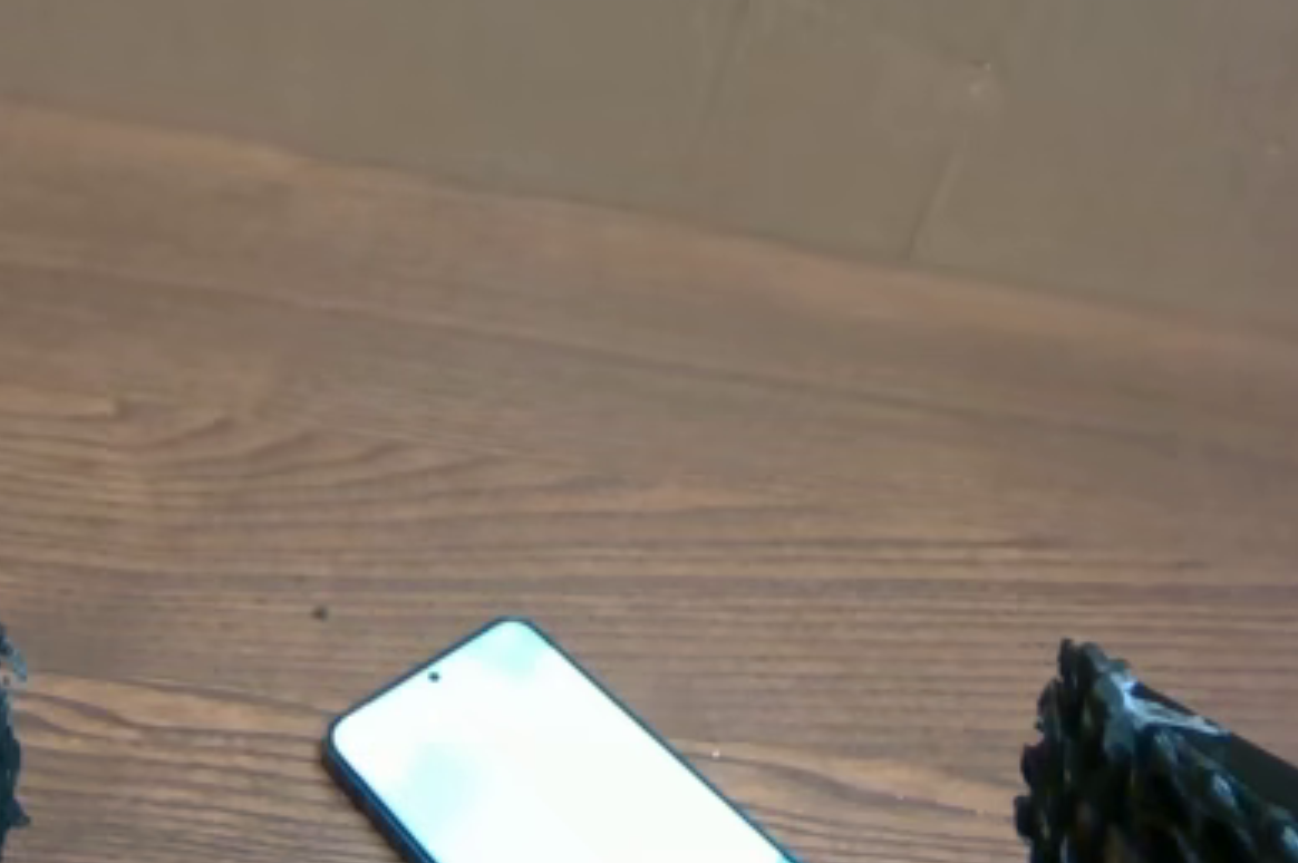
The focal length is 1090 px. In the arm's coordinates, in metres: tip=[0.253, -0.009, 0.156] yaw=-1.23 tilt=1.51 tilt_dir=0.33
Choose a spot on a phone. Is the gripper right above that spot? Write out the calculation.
Phone: at (560, 827)
Spot straight below the gripper: below the image
Error right in the image ≈ 0.045 m
Error up in the image ≈ 0.108 m
Image right, in the arm's axes = (cos(yaw), sin(yaw)) = (cos(-1.23), sin(-1.23)) = (0.334, -0.942)
Image up, in the arm's axes = (-sin(yaw), cos(yaw)) = (0.942, 0.334)
Move = error right × image right + error up × image up = 0.045 × (0.334, -0.942) + 0.108 × (0.942, 0.334) = (0.117, -0.006) m
Target = tip + move = (0.253, -0.009) + (0.117, -0.006) = (0.370, -0.015) m
Length of the move = √(0.117² + (-0.006)²) = 0.117 m
Lined up (within 0.02 m)? 0.117 ≥ 0.02, so no
